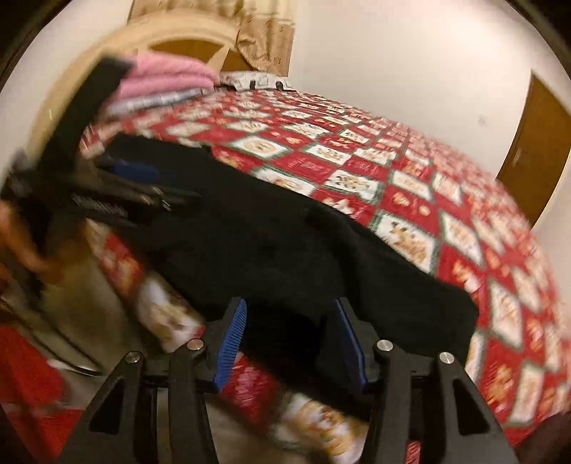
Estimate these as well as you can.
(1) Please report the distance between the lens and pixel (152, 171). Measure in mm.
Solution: 213 millimetres
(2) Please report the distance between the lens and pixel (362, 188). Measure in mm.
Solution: 298 millimetres
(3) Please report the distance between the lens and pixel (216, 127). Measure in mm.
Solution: 408 millimetres
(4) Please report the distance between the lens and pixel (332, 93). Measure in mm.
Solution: 1904 millimetres
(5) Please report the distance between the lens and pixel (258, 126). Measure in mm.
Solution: 434 millimetres
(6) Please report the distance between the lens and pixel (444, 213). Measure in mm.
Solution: 290 millimetres
